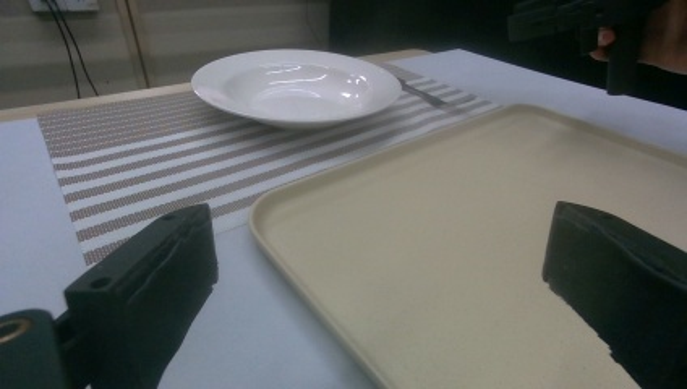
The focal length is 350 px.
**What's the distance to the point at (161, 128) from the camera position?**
The point at (161, 128) sits about 32.9 cm away.

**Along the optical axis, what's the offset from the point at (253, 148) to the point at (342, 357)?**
That's about -14.8 cm.

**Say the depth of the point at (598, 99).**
49.2 cm.

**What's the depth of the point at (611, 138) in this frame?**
It's 36.6 cm away.

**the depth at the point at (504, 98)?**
The depth is 47.0 cm.

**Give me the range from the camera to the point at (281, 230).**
22.6 cm, roughly.

